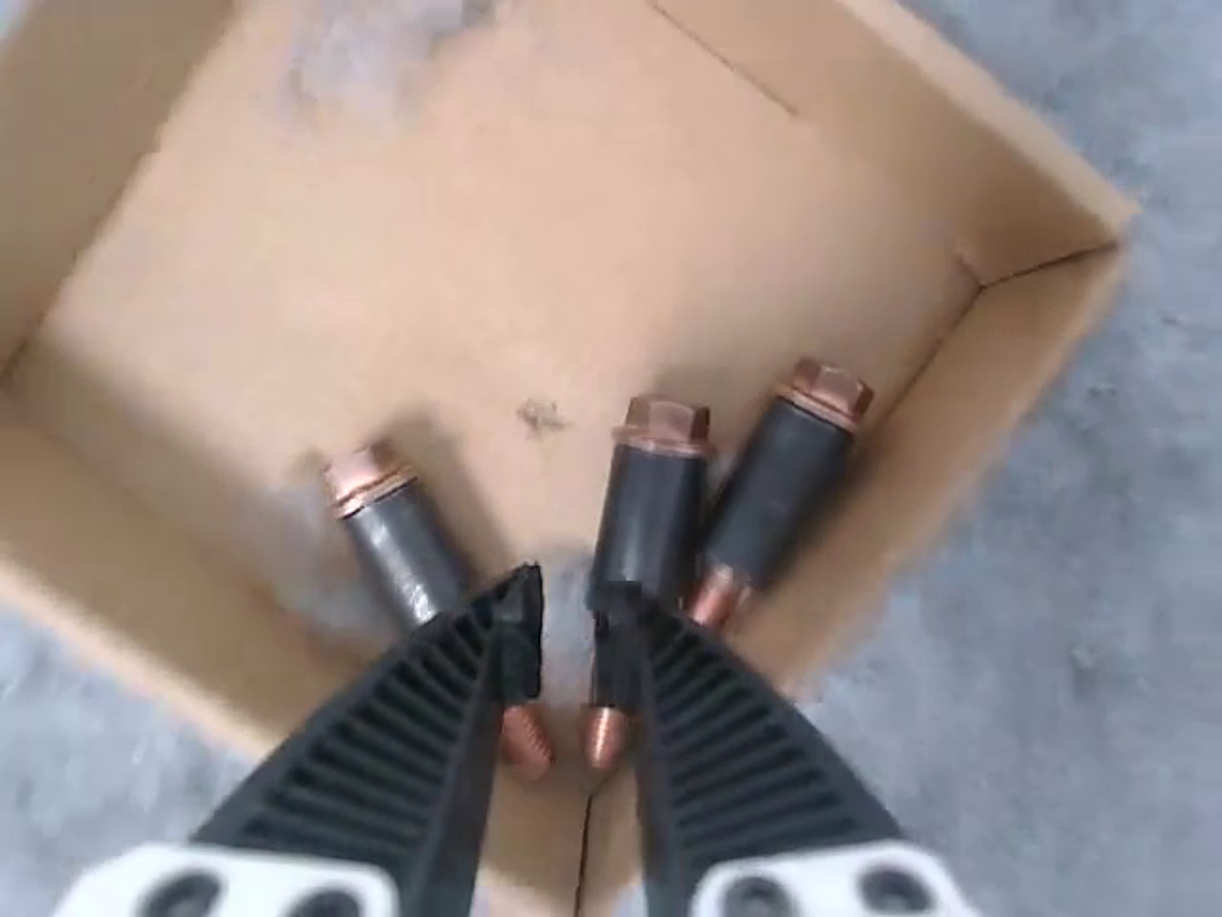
### Tell me: right or left, which way does the copper bolt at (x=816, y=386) have to move to be centred across the width of the photo?
[A] right [B] left
[B] left

### To reach the copper bolt in this image, which way should the cardboard box at (x=625, y=195) go vertically?
[A] down [B] up
[A] down

### To bring the cardboard box at (x=625, y=195) to the copper bolt, is the motion to the right or to the left in the image?
[A] left [B] right
[B] right

